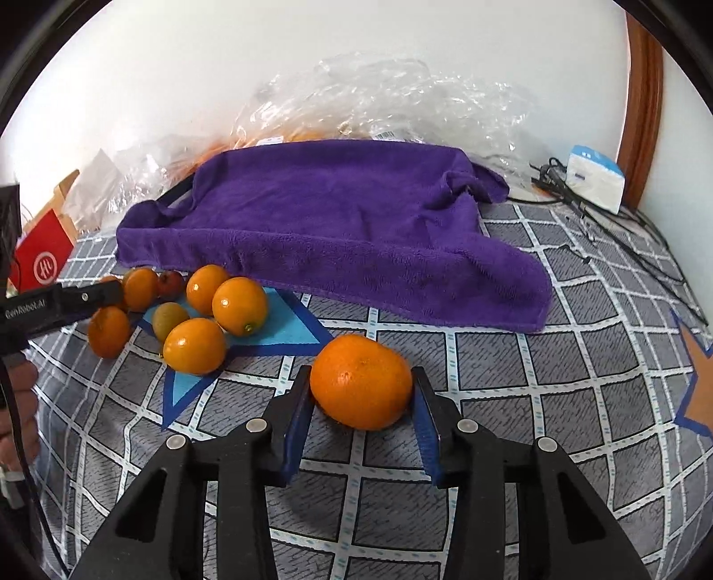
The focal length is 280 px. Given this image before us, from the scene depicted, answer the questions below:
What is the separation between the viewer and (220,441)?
6.9 centimetres

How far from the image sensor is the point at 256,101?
324 mm

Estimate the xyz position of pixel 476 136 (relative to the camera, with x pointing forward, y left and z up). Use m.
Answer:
(0.306, -0.158, 0.231)

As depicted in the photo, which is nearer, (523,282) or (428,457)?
(428,457)

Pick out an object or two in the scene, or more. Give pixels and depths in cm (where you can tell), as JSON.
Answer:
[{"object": "large orange", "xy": [361, 382], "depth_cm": 9.5}, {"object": "purple towel", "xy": [339, 223], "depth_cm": 21.0}, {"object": "red paper bag", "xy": [43, 259]}, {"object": "checked grey cloth", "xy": [557, 402], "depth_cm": 10.6}]

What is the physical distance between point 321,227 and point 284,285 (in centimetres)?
6.6

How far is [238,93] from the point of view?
0.36 meters

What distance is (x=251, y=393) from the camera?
0.13 m

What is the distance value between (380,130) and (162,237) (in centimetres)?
27.3

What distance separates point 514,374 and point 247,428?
122 millimetres

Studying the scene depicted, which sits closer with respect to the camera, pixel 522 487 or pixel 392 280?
pixel 522 487

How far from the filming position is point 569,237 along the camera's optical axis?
18.5cm

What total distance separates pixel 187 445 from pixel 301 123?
1.404 feet

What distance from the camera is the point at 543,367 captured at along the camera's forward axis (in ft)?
0.39

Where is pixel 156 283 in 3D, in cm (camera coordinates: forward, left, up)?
(16.8, 15.8, 1.5)

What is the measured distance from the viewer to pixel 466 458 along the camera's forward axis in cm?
6.4

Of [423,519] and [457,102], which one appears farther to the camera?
[457,102]

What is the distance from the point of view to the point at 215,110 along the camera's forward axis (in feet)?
1.25
